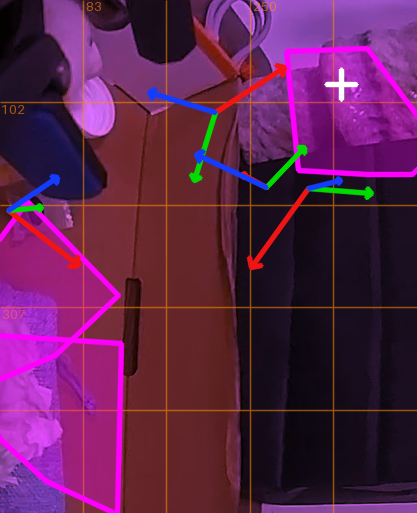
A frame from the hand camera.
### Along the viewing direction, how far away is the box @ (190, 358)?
307 mm

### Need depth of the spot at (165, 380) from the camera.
310 mm

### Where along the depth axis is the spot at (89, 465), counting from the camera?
281 mm

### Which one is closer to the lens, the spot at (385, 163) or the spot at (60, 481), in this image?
the spot at (60, 481)

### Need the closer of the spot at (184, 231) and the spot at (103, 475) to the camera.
the spot at (103, 475)

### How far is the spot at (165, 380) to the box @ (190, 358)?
19 mm

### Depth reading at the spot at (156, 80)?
369 mm

